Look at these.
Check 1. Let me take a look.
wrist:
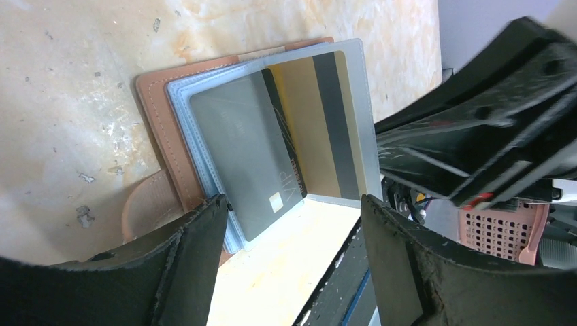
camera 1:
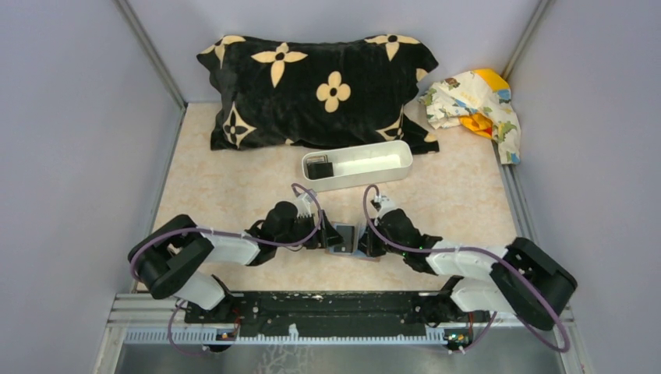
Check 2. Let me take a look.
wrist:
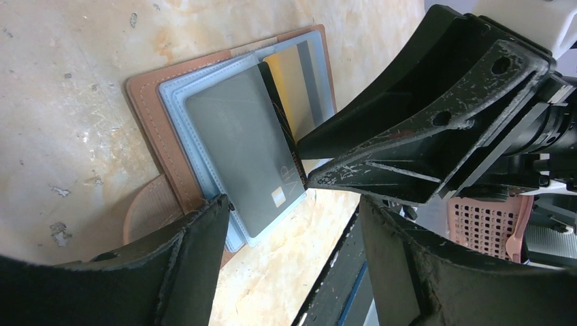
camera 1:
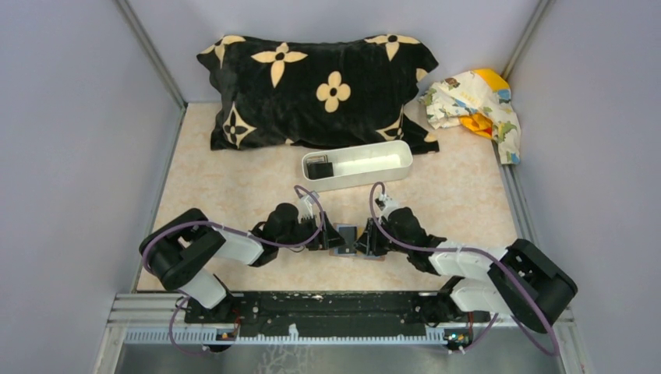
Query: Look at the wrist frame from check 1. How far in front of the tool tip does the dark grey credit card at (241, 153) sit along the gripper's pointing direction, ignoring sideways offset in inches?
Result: 1.0 inches
